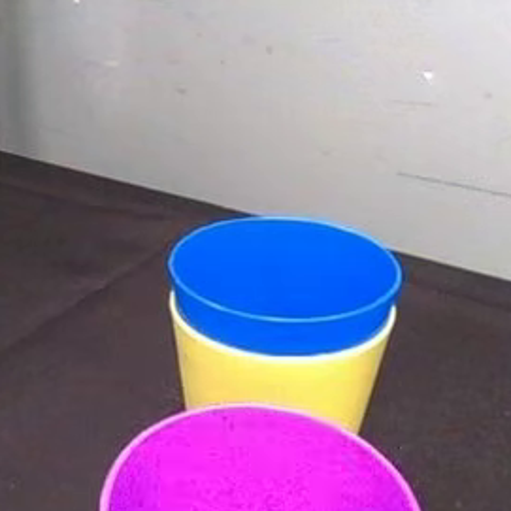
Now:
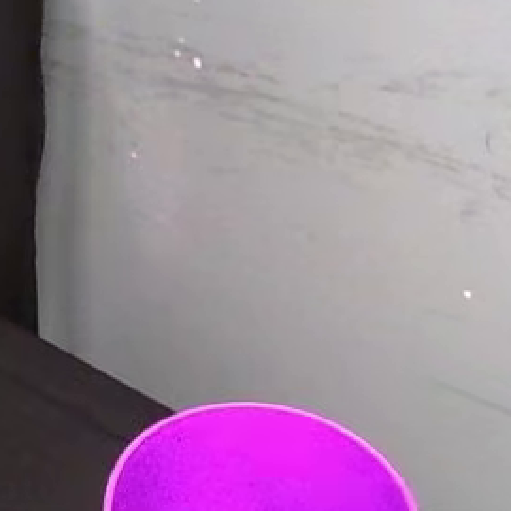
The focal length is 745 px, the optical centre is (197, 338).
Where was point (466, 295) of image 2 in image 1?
[427, 76]
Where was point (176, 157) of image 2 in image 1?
out of view
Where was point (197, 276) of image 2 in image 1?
[155, 117]
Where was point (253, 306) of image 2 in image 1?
[216, 136]
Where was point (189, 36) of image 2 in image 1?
out of view
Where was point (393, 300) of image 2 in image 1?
[355, 98]
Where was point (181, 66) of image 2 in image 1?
out of view
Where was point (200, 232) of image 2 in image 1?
[155, 69]
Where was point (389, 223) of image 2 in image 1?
[344, 16]
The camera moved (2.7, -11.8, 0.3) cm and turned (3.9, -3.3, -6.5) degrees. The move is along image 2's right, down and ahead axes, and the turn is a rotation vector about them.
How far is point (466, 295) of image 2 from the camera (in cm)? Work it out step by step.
In image 1: (427, 76)
Lens distortion: small
Corrected for the turn = (427, 76) rotated by (-3.9, 3.3, 6.5) degrees = (495, 157)
Disparity in y = 157 − 295 = -138 px
Pixels from centre = 157 − 338 = -181 px
Depth = (focal length × move down − pixels from centre × move ahead) / disparity = (745 × (-11.8) − (-181) × 0.3) / (-138) = (-8791 − (-54.3)) / (-138) = -8736.7 / (-138) = 63.3 cm
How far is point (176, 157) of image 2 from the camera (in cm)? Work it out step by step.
In image 1: out of view, so can't triangulate
Depth ≈ 78.6 cm
